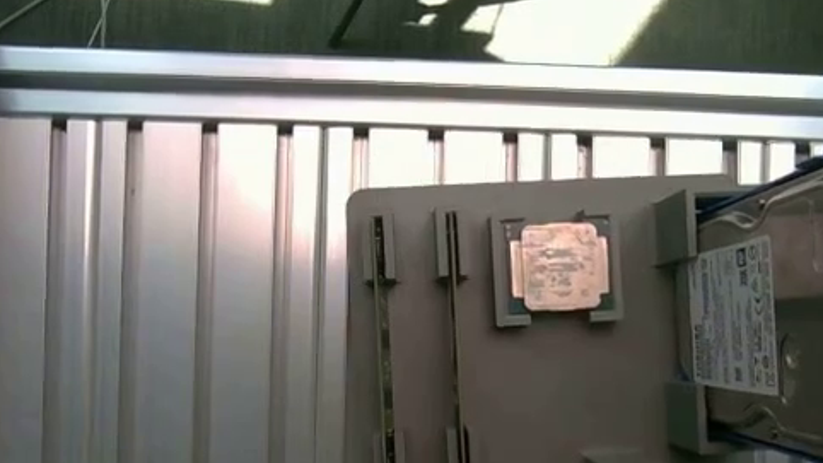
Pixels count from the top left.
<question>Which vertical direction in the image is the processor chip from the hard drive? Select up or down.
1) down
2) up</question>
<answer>2</answer>
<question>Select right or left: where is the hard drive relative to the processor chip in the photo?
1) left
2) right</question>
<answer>2</answer>
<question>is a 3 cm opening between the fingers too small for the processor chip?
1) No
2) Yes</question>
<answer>2</answer>
